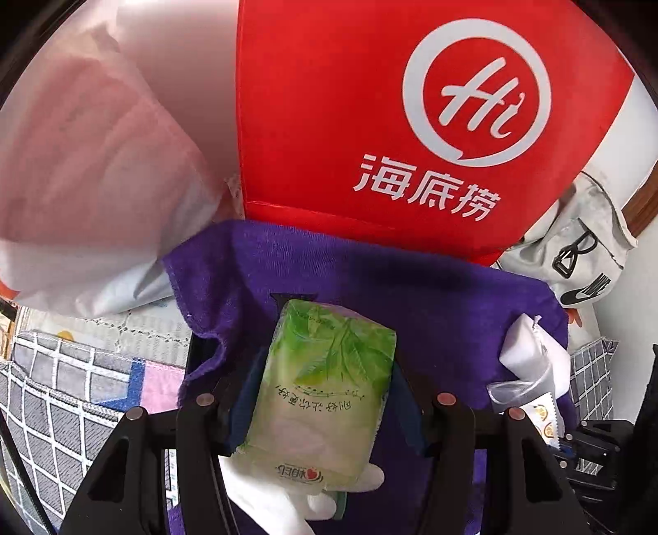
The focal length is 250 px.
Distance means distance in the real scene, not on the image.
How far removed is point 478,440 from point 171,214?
0.18 m

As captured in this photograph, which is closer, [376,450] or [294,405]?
[294,405]

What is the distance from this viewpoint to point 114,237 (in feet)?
0.30

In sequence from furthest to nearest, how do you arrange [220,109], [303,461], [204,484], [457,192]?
[220,109] > [457,192] > [303,461] > [204,484]

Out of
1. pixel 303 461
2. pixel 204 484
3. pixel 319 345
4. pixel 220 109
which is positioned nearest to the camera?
pixel 204 484

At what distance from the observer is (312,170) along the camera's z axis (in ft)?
0.41

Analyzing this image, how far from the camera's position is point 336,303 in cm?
17.9

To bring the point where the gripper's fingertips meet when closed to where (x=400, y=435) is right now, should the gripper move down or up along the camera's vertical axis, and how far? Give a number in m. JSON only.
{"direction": "down", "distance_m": 0.065}

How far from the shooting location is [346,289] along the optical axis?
18.2 centimetres

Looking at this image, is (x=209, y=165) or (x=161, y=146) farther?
(x=209, y=165)

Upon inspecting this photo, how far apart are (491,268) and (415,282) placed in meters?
0.08

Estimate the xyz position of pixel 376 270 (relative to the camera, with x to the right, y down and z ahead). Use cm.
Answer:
(3.7, -1.1, 17.9)

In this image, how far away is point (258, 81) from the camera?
80mm

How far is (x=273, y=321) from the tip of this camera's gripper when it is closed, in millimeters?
50

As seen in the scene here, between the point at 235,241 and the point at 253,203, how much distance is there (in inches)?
1.06

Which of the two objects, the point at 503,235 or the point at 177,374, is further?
the point at 503,235

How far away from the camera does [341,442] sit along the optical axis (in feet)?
0.28

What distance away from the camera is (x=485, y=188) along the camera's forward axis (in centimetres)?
12.3

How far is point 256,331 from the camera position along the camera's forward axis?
0.16 meters

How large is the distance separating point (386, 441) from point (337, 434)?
0.08 meters

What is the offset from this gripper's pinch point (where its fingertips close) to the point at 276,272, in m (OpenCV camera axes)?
(-0.033, -0.044, 0.039)

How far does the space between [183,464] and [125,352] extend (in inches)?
5.30

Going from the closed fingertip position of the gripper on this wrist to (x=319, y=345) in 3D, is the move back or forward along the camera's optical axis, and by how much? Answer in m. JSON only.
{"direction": "back", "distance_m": 0.029}

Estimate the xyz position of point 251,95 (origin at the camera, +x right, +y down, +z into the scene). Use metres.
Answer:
(-0.033, -0.085, 0.086)

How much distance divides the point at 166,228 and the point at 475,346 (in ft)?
0.80

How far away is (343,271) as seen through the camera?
6.94 inches

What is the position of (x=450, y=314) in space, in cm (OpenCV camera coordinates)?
(10.5, 2.4, 19.3)
